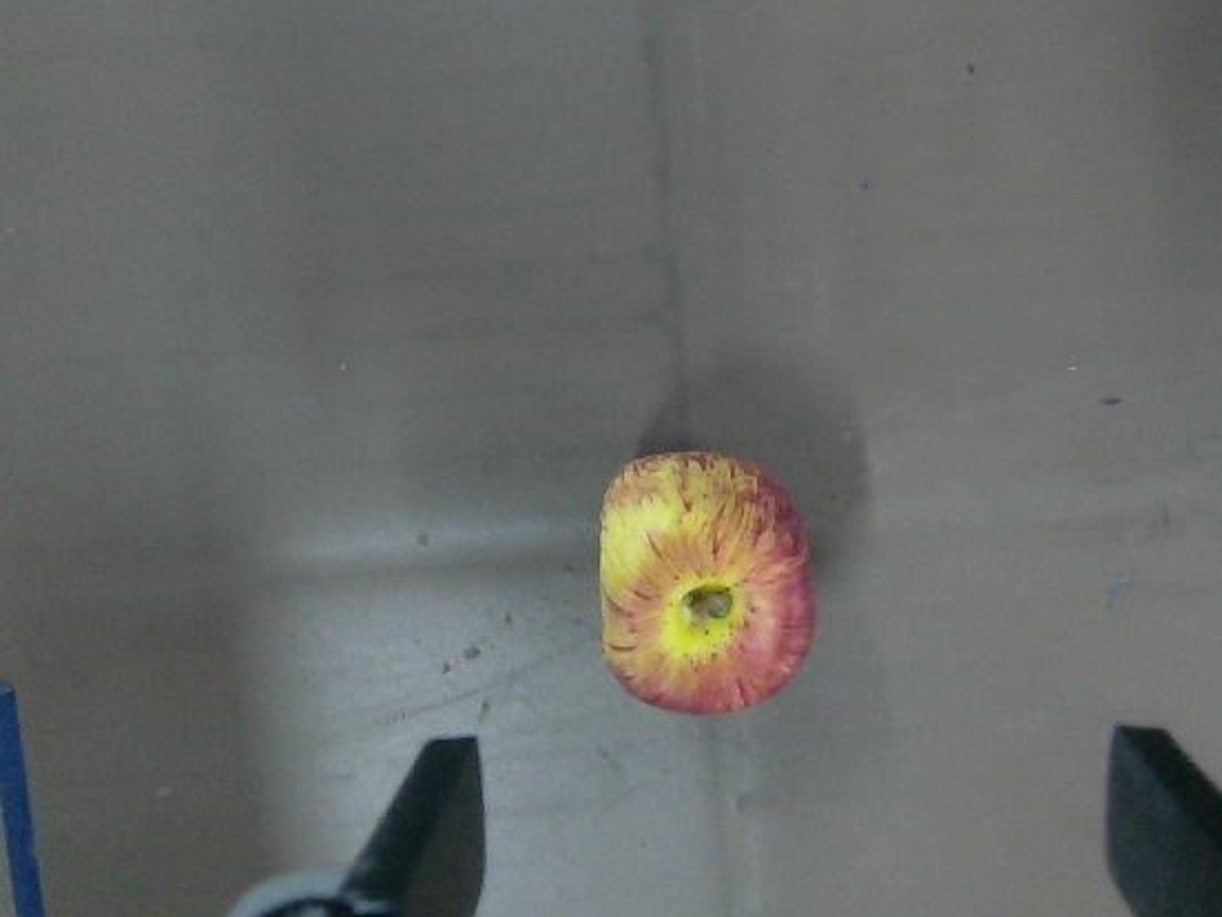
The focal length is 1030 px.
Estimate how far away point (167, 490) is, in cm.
31.9
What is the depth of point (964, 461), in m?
0.317
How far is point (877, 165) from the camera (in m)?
0.309
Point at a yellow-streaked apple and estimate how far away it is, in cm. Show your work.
Location: (705, 565)
Edges: (707, 452), (707, 712)
Span in pixels = 712 - 452 = 260 px
Actual span ≈ 6.7 cm
Depth = focal length × actual span / span in pixels = 1030 × 6.7 / 260 = 26.5 cm
